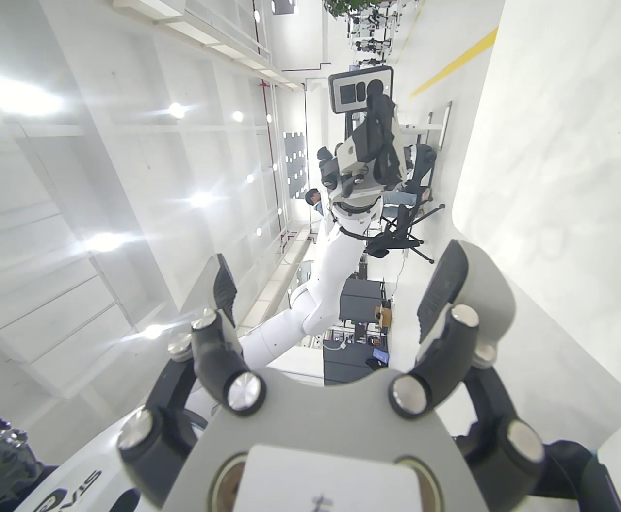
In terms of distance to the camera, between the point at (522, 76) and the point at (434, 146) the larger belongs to the point at (434, 146).
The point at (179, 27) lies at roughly 3.7 m from the camera.
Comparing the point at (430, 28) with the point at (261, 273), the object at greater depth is the point at (261, 273).
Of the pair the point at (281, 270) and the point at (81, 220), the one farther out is the point at (281, 270).
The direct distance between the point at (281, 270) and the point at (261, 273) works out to 0.6 m.
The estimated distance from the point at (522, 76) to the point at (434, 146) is 2.7 m.
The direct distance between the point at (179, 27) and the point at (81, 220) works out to 3.6 m.
